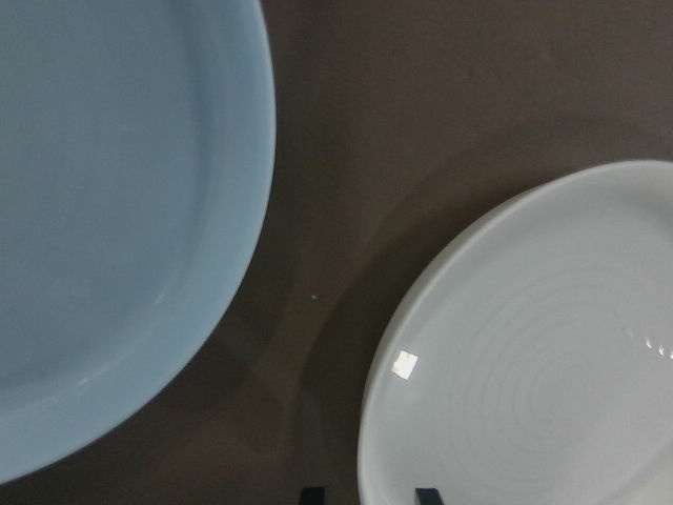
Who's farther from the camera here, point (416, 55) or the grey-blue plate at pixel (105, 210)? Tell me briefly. Point (416, 55) is further away.
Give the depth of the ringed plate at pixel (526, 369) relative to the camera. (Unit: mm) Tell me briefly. The ringed plate at pixel (526, 369) sits about 184 mm away.
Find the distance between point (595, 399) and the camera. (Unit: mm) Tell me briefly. Roughly 200 mm from the viewpoint.
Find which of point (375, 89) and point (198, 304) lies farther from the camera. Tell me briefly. The farther one is point (375, 89).
